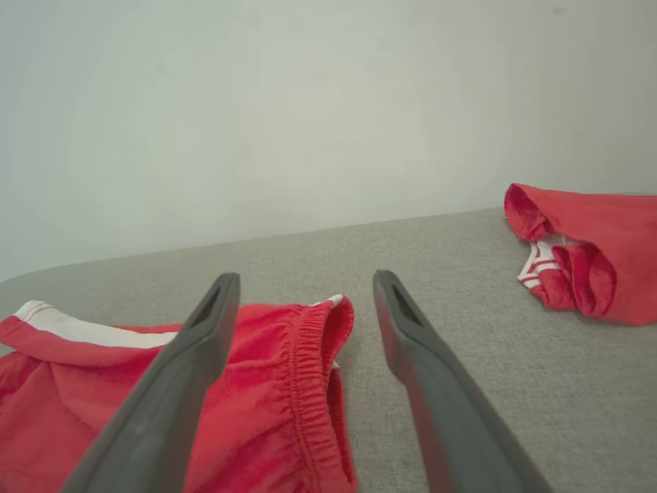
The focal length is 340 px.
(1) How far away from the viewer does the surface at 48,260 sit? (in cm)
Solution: 75.4 cm
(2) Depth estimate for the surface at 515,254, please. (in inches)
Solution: 12.4 in
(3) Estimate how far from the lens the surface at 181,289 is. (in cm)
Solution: 36.4 cm
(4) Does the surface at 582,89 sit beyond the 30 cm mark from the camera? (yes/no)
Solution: yes
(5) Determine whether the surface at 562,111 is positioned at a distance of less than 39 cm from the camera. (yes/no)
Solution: no
